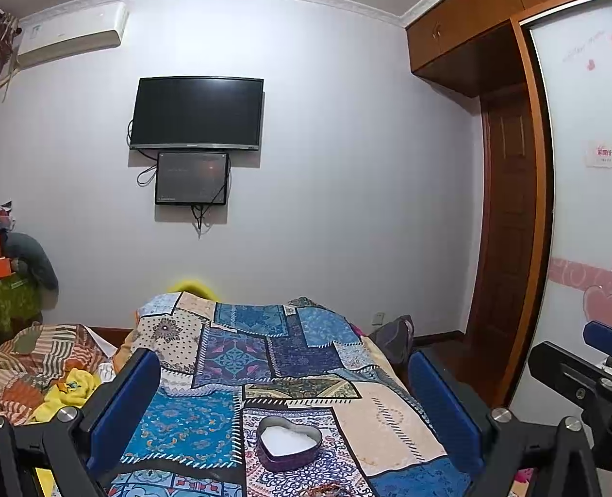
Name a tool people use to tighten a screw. A screwdriver
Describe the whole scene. This is a bedroom with pale walls, seen from between dark gripper arms with blue pads. A colourful patchwork cover lies across the middle with a heart-shaped container on it, and two dark screens hang on the wall beyond. There is a brown wooden door and a white panel with pink decoration on the right, and piled fabrics on the left.
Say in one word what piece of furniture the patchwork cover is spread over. Bed
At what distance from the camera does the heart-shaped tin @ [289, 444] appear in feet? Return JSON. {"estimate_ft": 1.2}
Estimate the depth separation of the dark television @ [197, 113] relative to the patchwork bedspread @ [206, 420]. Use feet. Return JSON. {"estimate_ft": 3.3}
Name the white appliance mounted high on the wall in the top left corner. An air conditioner
